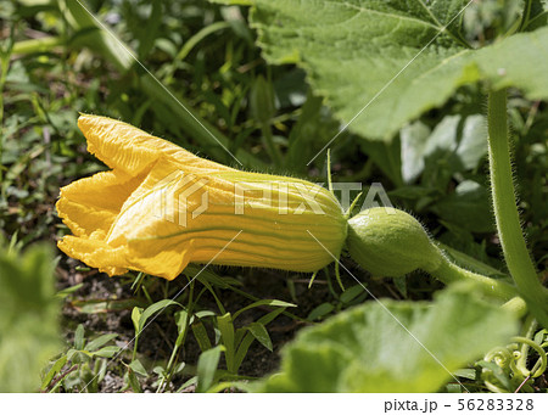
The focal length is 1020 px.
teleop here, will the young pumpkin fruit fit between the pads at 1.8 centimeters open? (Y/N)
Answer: N.
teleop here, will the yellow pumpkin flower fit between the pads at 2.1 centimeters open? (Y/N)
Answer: N.
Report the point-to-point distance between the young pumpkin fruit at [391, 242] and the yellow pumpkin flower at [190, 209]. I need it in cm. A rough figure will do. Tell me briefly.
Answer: About 9 centimeters apart.
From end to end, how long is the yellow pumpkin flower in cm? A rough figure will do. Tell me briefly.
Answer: 12 centimeters.
